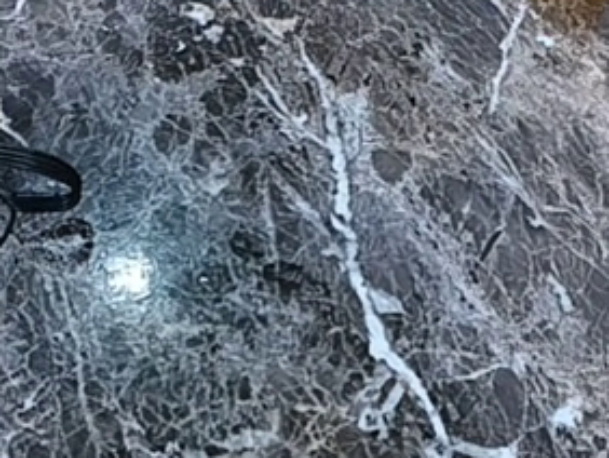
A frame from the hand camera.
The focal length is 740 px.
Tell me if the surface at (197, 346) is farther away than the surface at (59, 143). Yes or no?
No.

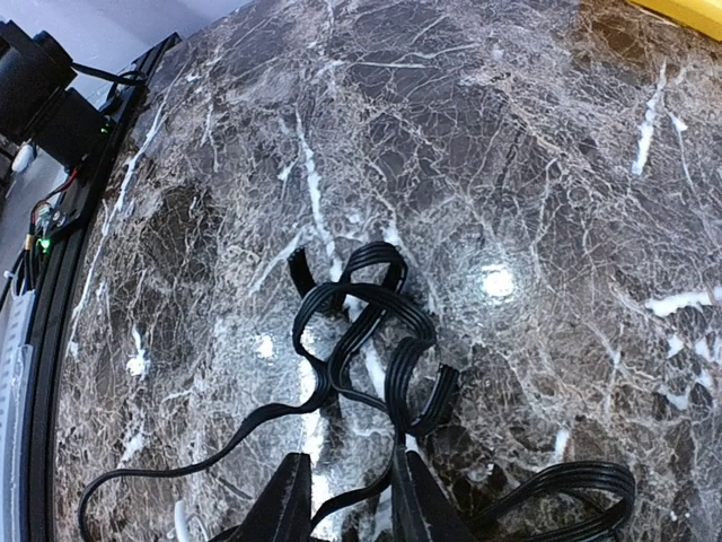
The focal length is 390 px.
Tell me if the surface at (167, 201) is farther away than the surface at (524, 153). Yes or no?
Yes.

